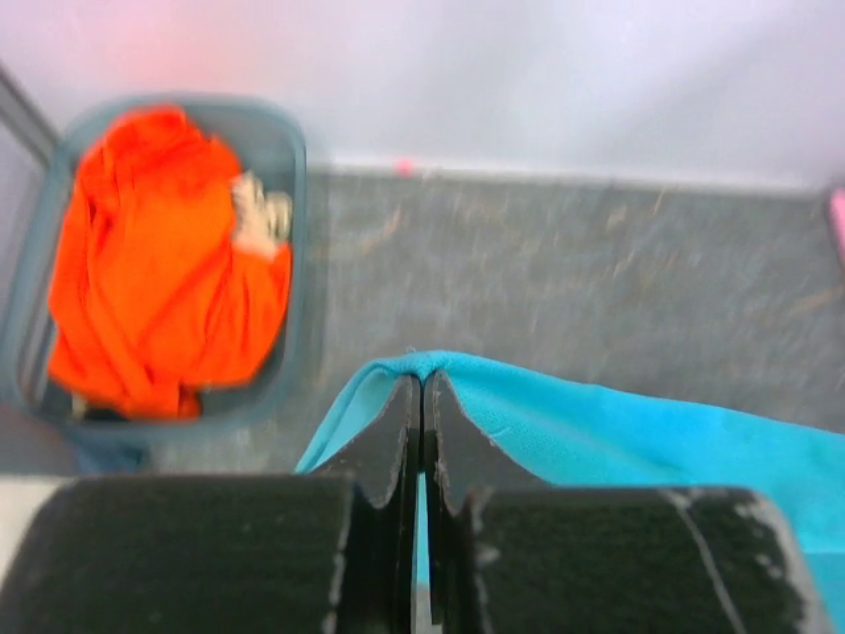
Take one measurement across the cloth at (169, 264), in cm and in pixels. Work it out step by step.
Real size ≈ 22.8 cm
Edges: (58, 244), (288, 287)
Size in the image = √((288 - 58)² + (287 - 244)²) = 234 px
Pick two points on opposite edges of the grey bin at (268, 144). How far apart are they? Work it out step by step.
Real size ≈ 25.6 cm
Edges: (20, 257), (304, 283)
Size in the image = √((304 - 20)² + (283 - 257)²) = 285 px
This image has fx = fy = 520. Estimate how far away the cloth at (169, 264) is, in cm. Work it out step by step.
Depth = focal length × real size / size in the image = 520 × 22.8 / 234 = 50.7 cm
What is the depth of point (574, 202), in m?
0.64
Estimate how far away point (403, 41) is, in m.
0.49
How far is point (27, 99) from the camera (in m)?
0.54
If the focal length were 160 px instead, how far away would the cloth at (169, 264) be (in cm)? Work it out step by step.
Depth = focal length × real size / size in the image = 160 × 22.8 / 234 = 15.6 cm
